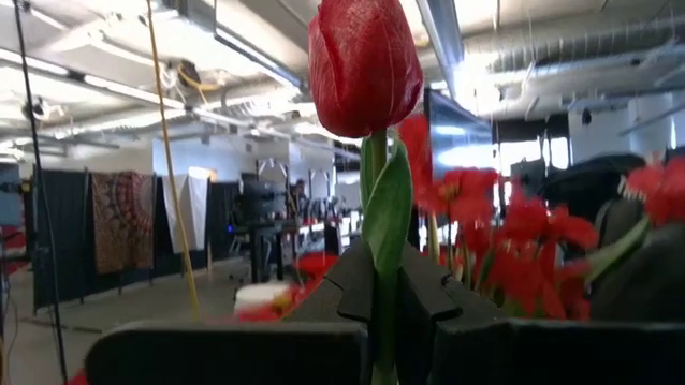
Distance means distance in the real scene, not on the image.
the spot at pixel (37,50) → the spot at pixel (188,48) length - 1.36 m
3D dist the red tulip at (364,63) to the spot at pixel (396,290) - 0.05 m
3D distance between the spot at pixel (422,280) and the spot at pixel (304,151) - 5.28 m
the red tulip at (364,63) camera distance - 0.08 m
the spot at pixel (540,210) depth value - 0.15 m
